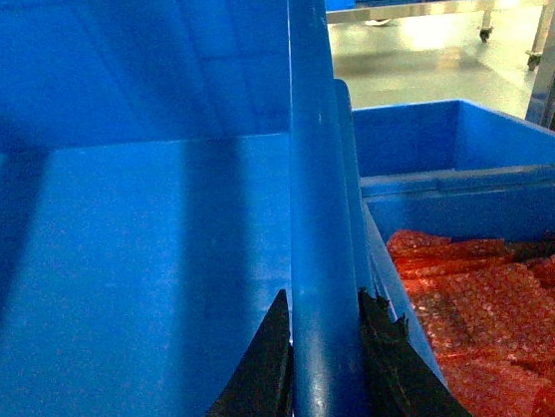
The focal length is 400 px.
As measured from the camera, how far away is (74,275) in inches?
10.93

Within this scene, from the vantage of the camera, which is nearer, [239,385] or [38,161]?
[239,385]

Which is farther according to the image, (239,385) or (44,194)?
(44,194)

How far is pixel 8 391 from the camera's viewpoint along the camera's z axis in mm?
244

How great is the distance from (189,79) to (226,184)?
7.7cm

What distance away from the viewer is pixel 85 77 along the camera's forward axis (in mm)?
256

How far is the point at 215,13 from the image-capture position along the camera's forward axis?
0.22 meters

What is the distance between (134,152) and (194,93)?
0.08 m

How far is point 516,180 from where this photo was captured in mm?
501

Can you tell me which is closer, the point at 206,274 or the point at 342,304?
the point at 342,304

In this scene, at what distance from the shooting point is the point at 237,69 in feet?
0.83

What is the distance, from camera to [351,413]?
2.97 inches

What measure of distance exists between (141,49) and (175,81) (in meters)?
0.03

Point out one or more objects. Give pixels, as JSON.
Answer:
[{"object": "blue box", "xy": [475, 200]}]

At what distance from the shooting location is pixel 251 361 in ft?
0.25

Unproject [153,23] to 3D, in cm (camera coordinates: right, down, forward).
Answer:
(-6.9, -10.3, 22.1)

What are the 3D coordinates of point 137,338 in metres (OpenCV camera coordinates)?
(-0.087, 0.081, 0.249)

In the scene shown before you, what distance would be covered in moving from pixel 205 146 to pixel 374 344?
254mm
